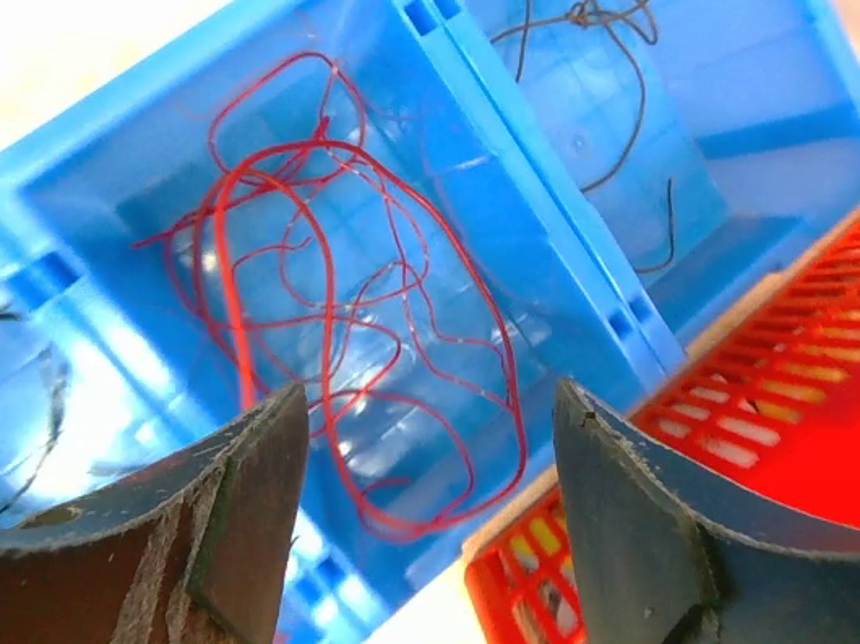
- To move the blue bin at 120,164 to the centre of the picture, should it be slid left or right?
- right
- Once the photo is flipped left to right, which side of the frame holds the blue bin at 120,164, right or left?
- right
